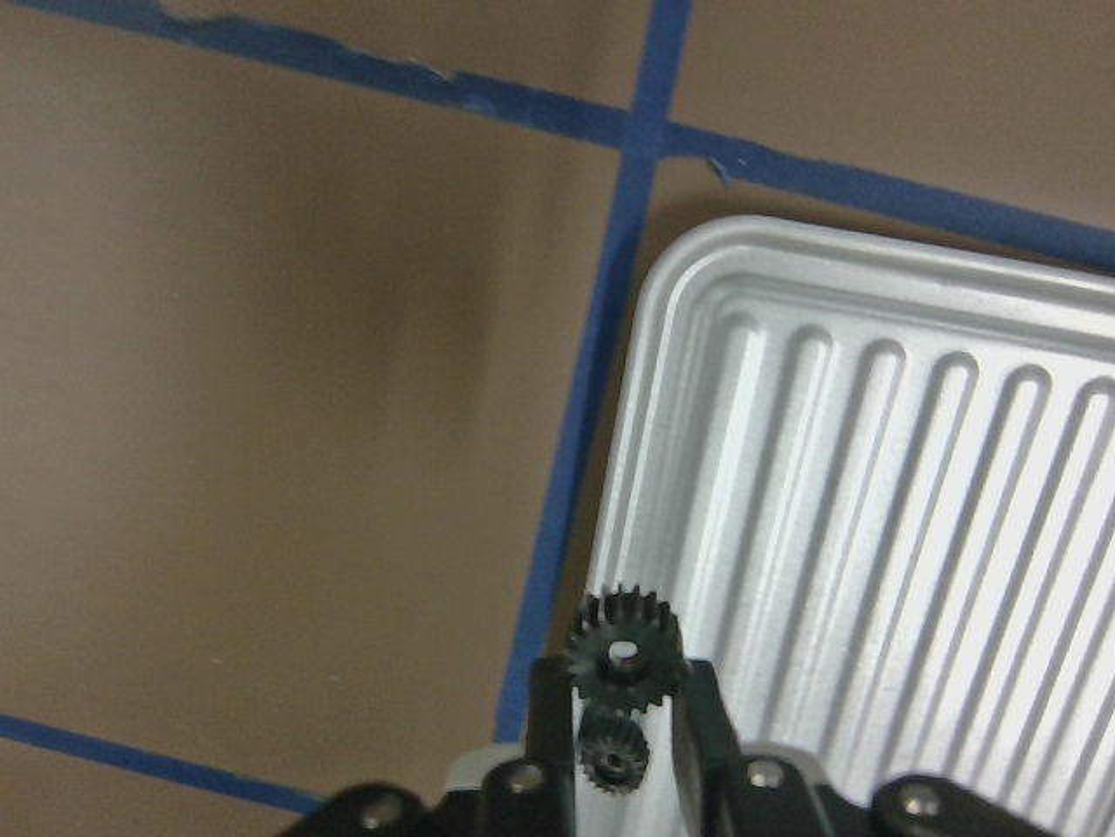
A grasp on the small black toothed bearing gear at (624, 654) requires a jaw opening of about 0.021 meters.
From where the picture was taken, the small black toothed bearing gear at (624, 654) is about 0.151 meters away.
